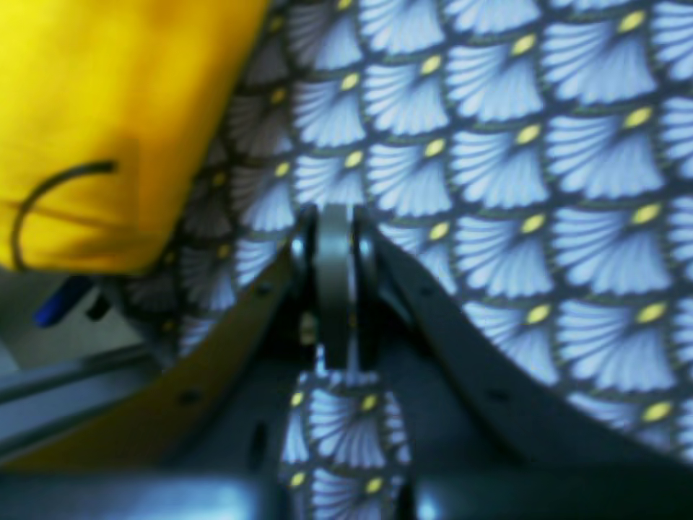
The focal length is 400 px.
(1) In terms of distance to the camera, which is greater: point (494,424) or point (26,86)?
Solution: Point (26,86)
(2) Check whether point (518,98) lies at a greater depth than point (203,160). (yes/no)
Solution: No
(3) What's the depth of point (636,395) in this frame? Roughly is fine.
Solution: 11 centimetres
(4) Let me know the depth of point (505,206). Roughly is fine.
Solution: 12 centimetres
(5) How far does point (276,195) lie from the point of view of this shot? Roughly is fine.
Solution: 15 centimetres
(6) Distance, point (636,395) to point (494,424)? Roughly is fine.
Solution: 9 centimetres
